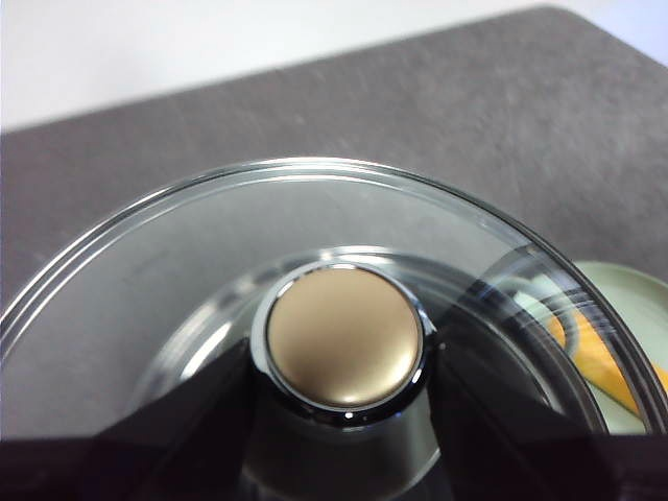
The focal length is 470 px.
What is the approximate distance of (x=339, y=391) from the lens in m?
0.100

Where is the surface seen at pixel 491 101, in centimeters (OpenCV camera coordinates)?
(21.1, -21.1, 67.2)

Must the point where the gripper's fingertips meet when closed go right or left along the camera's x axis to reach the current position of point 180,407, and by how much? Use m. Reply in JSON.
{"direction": "left", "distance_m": 0.030}

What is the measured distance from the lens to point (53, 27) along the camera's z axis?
1.717 ft

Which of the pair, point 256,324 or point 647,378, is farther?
point 647,378

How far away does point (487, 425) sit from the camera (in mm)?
85

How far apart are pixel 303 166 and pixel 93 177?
447 millimetres

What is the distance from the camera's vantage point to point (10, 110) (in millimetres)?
561

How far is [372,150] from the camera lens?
1.947 ft

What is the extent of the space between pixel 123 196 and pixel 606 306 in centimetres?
49.8

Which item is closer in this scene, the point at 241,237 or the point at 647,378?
the point at 647,378

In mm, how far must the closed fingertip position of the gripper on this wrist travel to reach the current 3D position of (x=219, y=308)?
66

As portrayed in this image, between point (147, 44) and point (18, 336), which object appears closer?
point (18, 336)

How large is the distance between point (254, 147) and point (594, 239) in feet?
1.330

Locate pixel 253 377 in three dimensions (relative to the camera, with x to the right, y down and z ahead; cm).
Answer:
(-2.1, 3.0, 11.4)

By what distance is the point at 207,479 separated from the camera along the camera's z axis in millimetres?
90

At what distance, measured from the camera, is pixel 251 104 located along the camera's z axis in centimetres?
64.7

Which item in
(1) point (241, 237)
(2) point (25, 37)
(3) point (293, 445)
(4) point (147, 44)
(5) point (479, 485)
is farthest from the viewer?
(4) point (147, 44)

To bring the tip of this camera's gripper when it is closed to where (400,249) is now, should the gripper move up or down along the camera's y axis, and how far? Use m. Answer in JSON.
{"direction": "up", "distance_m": 0.027}

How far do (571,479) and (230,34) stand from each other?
0.669 meters

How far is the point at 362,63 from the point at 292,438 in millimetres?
699

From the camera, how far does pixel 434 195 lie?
18.9 cm

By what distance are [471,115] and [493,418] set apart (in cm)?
62.3

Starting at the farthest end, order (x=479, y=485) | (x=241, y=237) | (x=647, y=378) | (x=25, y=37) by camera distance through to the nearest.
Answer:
(x=25, y=37) → (x=241, y=237) → (x=647, y=378) → (x=479, y=485)

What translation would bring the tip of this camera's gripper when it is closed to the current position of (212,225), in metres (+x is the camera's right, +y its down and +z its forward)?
(-0.051, -0.037, 0.053)

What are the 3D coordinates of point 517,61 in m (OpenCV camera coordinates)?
(0.274, -0.298, 0.746)

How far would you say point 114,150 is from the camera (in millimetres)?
575
